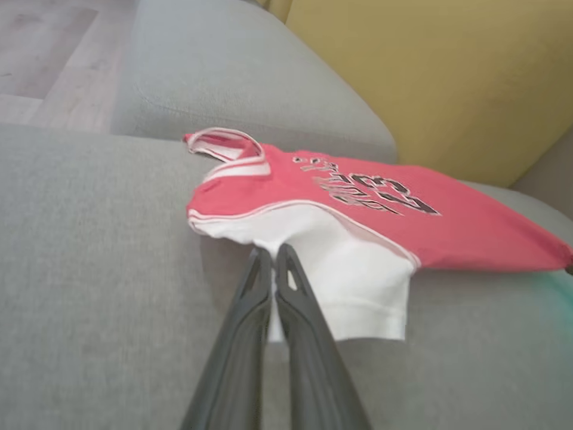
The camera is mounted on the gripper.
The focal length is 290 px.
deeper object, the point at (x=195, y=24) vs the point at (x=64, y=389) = The point at (x=195, y=24).
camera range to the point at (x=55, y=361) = 0.127 metres.
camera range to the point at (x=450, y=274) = 0.270 metres.
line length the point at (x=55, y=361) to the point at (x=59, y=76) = 1.276 metres.
